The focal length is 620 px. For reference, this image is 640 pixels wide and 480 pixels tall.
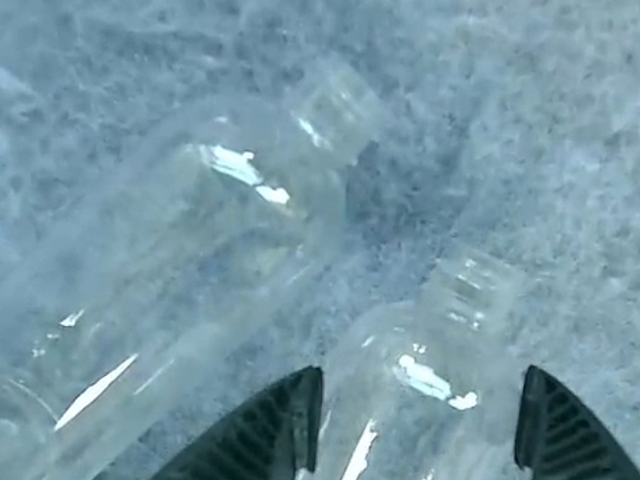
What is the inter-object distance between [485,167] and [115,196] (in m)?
0.083

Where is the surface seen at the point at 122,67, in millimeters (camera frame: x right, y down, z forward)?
(-43, -38, 146)

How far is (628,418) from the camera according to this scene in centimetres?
13.4

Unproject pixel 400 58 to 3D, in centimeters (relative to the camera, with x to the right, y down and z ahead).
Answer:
(1.7, -3.9, 13.5)

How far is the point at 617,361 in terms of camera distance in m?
0.133

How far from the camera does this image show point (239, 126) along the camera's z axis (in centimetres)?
14.3

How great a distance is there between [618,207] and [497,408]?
52 mm

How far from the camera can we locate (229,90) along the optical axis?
14.2cm

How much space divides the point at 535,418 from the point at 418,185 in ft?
0.184

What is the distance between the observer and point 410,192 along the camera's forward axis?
137mm

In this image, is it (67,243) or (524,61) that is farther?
(67,243)

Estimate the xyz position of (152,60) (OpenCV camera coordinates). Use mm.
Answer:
(-36, -39, 145)

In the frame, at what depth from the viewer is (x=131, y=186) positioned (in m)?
0.148

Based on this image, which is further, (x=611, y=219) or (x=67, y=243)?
(x=67, y=243)

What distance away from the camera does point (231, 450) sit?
10.0 cm

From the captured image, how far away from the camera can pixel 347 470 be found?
0.480ft

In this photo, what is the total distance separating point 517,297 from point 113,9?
109mm

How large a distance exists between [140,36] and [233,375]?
7.8 centimetres

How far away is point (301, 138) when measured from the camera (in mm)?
140

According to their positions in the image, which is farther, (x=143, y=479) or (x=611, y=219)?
(x=143, y=479)

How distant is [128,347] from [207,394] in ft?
0.071
